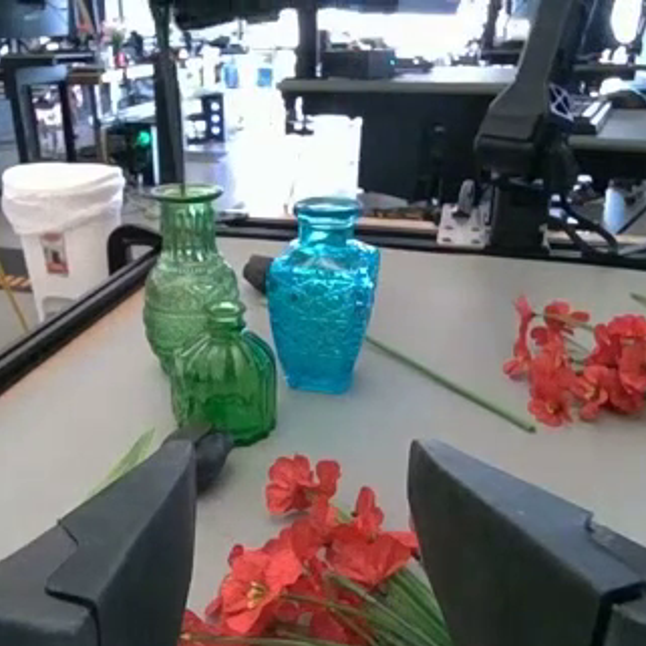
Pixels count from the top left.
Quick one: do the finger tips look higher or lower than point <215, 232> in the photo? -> lower
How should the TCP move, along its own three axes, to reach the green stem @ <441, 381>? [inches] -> right 5.2, down 4.5, forward 13.6
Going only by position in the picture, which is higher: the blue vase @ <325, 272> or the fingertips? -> the blue vase @ <325, 272>
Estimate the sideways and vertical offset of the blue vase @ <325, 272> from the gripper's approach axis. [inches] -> right 1.6, down 1.2
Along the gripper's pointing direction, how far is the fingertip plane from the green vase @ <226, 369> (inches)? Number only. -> 10.8
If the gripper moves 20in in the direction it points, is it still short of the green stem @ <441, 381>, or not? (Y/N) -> N
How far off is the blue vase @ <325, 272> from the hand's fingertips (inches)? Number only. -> 12.7
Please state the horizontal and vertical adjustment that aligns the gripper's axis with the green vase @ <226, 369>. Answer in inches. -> left 0.8, down 3.1
